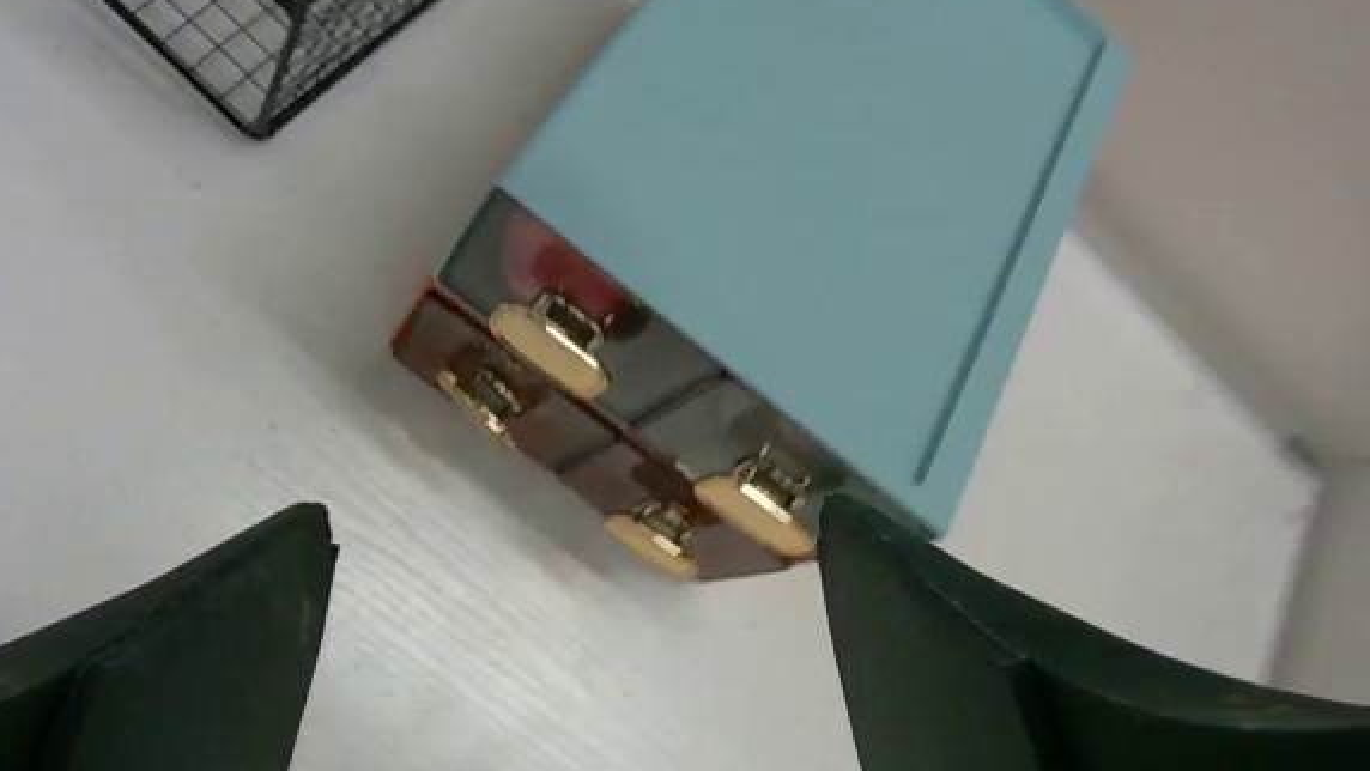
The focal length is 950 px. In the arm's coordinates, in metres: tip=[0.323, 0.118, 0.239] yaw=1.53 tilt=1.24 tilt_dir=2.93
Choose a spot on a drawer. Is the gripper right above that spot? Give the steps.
Drawer: pixel (446, 348)
Going straight down, the gripper lands at: (324, 628)
Error right in the picture: about 0.025 m
Error up in the picture: about 0.092 m
Picture right, in the arm's axes = (cos(yaw), sin(yaw)) = (cos(1.53), sin(1.53)) = (0.041, 0.999)
Picture up, in the arm's axes = (-sin(yaw), cos(yaw)) = (-0.999, 0.041)
Move = error right * picture right + error up * picture up = 0.025 * (0.041, 0.999) + 0.092 * (-0.999, 0.041) = (-0.091, 0.029) m
Target = tip + move = (0.323, 0.118) + (-0.091, 0.029) = (0.232, 0.147) m
Length of the move = sqrt((-0.091)^2 + 0.029^2) = 0.096 m
Lined up (within 0.02 m)? 0.096 >= 0.02, so no
